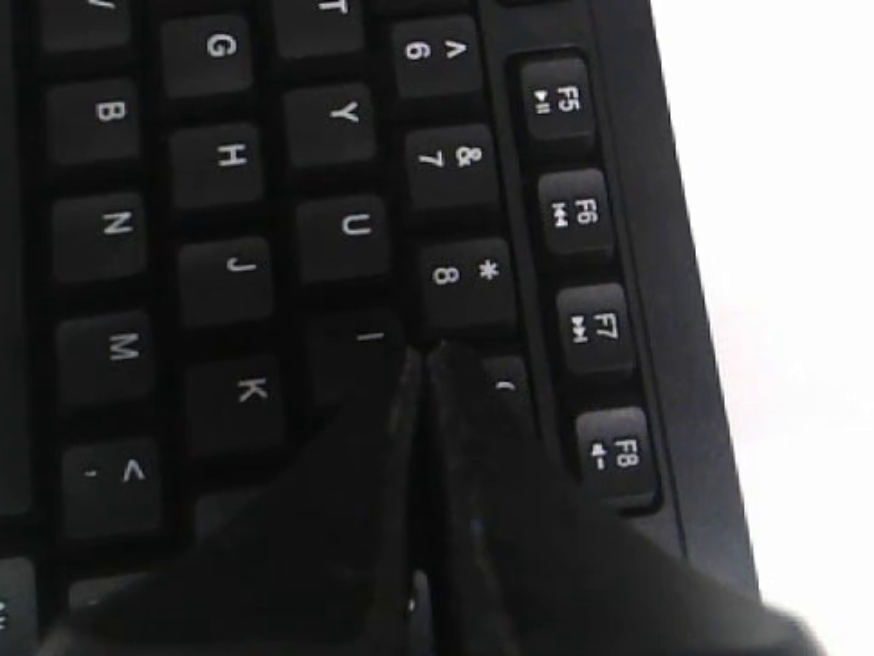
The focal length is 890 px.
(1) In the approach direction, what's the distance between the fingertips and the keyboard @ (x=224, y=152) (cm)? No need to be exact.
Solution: 4
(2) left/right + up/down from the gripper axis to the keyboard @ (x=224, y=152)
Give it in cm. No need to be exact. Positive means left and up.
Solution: [+3, +3]
